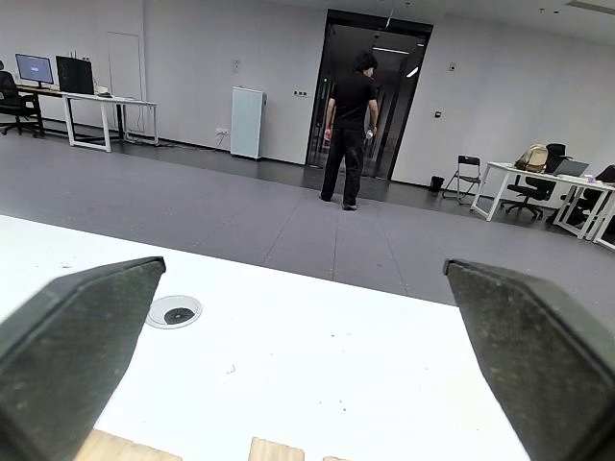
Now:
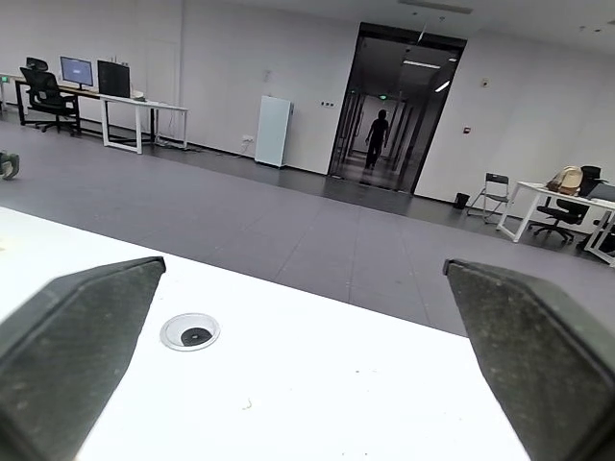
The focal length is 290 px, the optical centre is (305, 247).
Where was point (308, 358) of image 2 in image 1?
[289, 328]
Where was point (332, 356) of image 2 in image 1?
[311, 325]
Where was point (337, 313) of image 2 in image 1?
[316, 288]
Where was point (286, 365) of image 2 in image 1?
[268, 335]
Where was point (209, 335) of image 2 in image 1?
[192, 314]
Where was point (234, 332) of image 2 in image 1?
[217, 310]
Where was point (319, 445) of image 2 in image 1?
[301, 398]
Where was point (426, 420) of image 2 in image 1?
[398, 371]
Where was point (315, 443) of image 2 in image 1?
[297, 397]
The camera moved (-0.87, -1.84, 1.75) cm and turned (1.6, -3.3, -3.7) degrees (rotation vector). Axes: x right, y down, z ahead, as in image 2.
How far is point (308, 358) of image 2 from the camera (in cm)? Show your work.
Match in image 1: (289, 328)
Lens distortion: small
With the camera's turn undone = (289, 328) rotated by (-1.6, 3.3, 3.7) degrees = (300, 336)
Shift in y = 336 − 358 = -22 px
Pixels from centre = 336 − 247 = 89 px
Depth = (focal length × move down − pixels from centre × move ahead) ÷ shift = (290 × (-1.84) − 89 × 1.75) ÷ (-22) = (-533.6 − 155.75) ÷ (-22) = -689.35 ÷ (-22) = 31.3 cm
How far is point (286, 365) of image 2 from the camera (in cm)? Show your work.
Match in image 1: (268, 335)
Lens distortion: small
With the camera's turn undone = (268, 335) rotated by (-1.6, 3.3, 3.7) degrees = (279, 341)
Shift in y = 341 − 365 = -24 px
Pixels from centre = 341 − 247 = 94 px
Depth = (focal length × move down − pixels from centre × move ahead) ÷ shift = (290 × (-1.84) − 94 × 1.75) ÷ (-24) = (-533.6 − 164.5) ÷ (-24) = -698.1 ÷ (-24) = 29.1 cm
